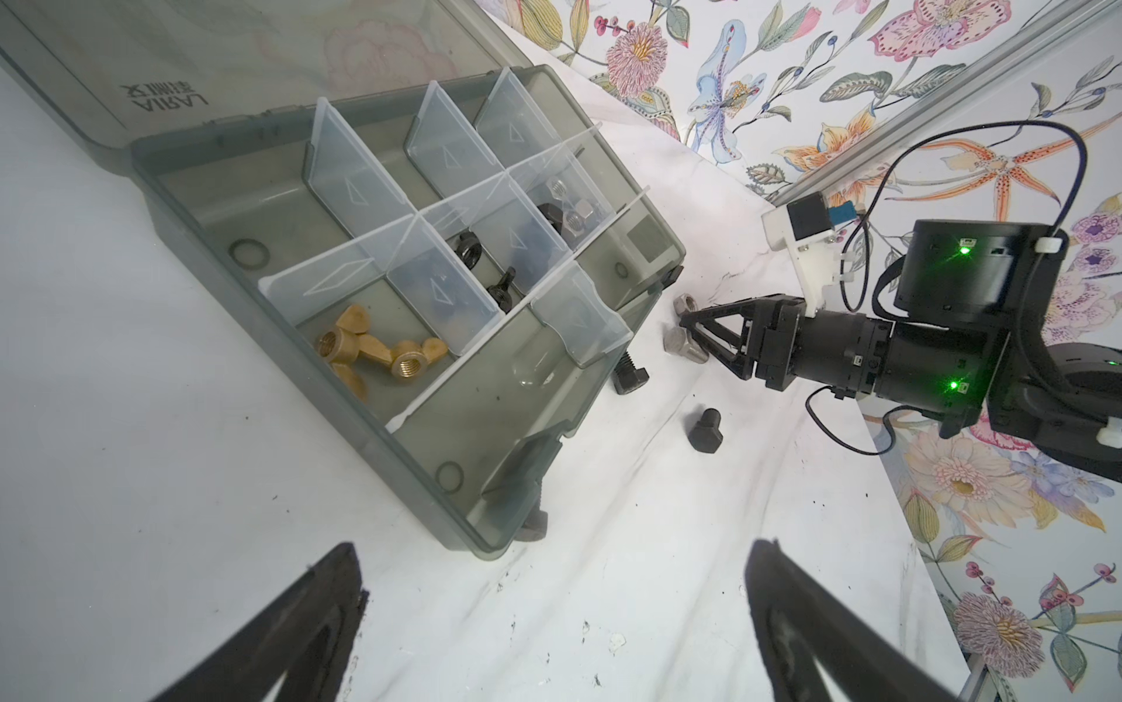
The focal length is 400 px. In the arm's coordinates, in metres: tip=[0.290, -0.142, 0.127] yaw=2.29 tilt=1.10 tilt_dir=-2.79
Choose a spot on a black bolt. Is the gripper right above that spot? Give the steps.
Black bolt: at (707, 437)
Going straight down, the gripper lands at: (399, 574)
Gap right in the image ~ 0.233 m
Gap up in the image ~ 0.094 m
Image right, in the arm's axes = (cos(yaw), sin(yaw)) = (cos(2.29), sin(2.29)) = (-0.659, 0.752)
Image up, in the arm's axes = (-sin(yaw), cos(yaw)) = (-0.752, -0.659)
Move = gap right * image right + gap up * image up = 0.233 * (-0.659, 0.752) + 0.094 * (-0.752, -0.659) = (-0.224, 0.113) m
Goal = tip + move = (0.290, -0.142) + (-0.224, 0.113) = (0.066, -0.029) m
Length of the move = sqrt((-0.224)**2 + 0.113**2) = 0.251 m
Lined up (within 0.02 m)? 0.251 >= 0.02, so no
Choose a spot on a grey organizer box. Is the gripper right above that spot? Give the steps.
Grey organizer box: at (352, 183)
Going straight down, the gripper lands at: (399, 574)
Gap right in the image ~ -0.064 m
Gap up in the image ~ 0.160 m
Image right, in the arm's axes = (cos(yaw), sin(yaw)) = (cos(2.29), sin(2.29)) = (-0.659, 0.752)
Image up, in the arm's axes = (-sin(yaw), cos(yaw)) = (-0.752, -0.659)
Move = gap right * image right + gap up * image up = -0.064 * (-0.659, 0.752) + 0.160 * (-0.752, -0.659) = (-0.078, -0.154) m
Goal = tip + move = (0.290, -0.142) + (-0.078, -0.154) = (0.212, -0.296) m
Length of the move = sqrt((-0.078)**2 + (-0.154)**2) = 0.173 m
Lined up (within 0.02 m)? 0.173 >= 0.02, so no
